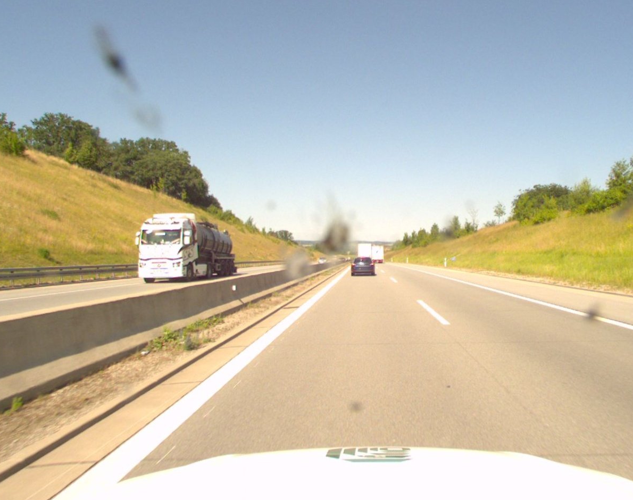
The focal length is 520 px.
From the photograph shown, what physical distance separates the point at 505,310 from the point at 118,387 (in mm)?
10143

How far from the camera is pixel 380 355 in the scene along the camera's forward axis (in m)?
7.79

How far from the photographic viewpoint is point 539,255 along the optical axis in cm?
3800

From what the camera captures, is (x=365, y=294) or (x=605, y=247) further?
(x=605, y=247)

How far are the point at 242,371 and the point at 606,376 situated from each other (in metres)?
4.60

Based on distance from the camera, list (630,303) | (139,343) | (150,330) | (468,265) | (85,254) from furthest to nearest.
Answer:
(468,265), (85,254), (630,303), (150,330), (139,343)

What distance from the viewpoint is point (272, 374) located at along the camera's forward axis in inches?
266

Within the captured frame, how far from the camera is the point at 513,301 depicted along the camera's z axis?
15864 mm

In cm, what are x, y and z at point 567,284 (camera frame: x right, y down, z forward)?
(1228, 167, 2403)

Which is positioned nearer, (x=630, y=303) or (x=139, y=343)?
(x=139, y=343)

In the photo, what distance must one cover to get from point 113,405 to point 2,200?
4363cm

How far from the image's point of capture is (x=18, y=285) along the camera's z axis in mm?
26504

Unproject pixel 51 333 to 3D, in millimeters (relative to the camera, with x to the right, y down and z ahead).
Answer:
(-3043, 958, 6322)

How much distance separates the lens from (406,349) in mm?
8211

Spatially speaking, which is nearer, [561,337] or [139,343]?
[139,343]

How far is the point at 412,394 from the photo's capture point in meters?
5.59

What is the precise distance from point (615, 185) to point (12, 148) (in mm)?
69943

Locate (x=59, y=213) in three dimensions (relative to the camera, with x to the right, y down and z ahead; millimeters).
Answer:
(-23028, -3309, 49304)

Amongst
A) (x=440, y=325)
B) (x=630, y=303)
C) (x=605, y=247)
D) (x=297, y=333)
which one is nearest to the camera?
(x=297, y=333)

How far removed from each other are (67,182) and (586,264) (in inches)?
2613

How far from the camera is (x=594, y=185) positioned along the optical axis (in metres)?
49.9

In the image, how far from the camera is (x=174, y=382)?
21.9 feet

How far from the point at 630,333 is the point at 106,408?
28.9 ft
